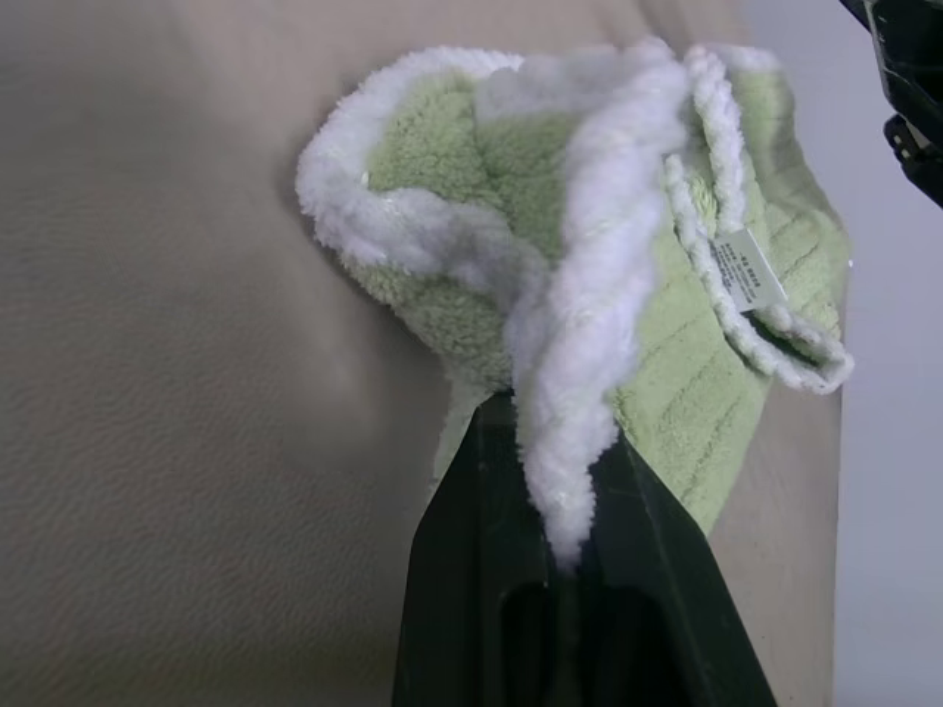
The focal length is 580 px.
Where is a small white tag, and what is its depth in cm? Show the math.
Location: (755, 287)
Opposite edges: (724, 233), (764, 307)
Size in the image = sqrt((764 - 724)^2 + (307 - 233)^2) = 84 px
True size ≈ 2.2 cm
Distance = focal length * true size / size in the image = 580 * 2.2 / 84 = 15.2 cm
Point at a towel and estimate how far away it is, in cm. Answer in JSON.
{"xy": [565, 312], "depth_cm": 6.3}
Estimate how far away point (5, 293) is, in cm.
6.2
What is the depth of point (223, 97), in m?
0.086
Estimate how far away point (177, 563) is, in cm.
6.8
